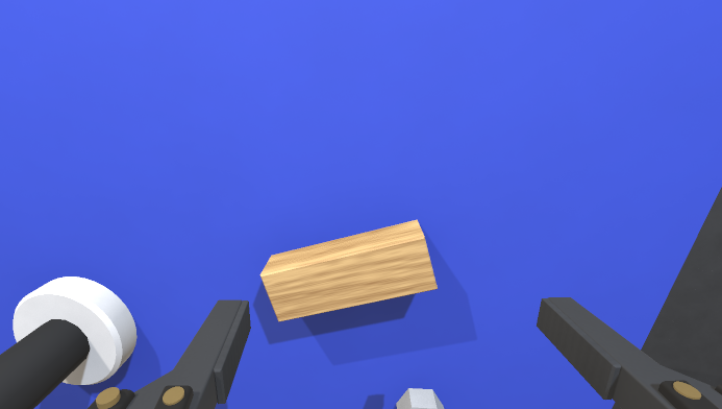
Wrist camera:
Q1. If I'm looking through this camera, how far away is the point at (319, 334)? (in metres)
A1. Roughly 0.257 m.

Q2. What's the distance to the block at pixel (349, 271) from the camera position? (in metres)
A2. About 0.206 m from the camera.

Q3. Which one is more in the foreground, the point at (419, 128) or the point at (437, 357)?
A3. It looks like the point at (419, 128) is nearer.

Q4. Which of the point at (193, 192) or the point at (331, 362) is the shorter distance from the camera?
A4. The point at (193, 192) is nearer the lens.

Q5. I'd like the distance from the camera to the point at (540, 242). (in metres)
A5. Depth: 0.231 m.

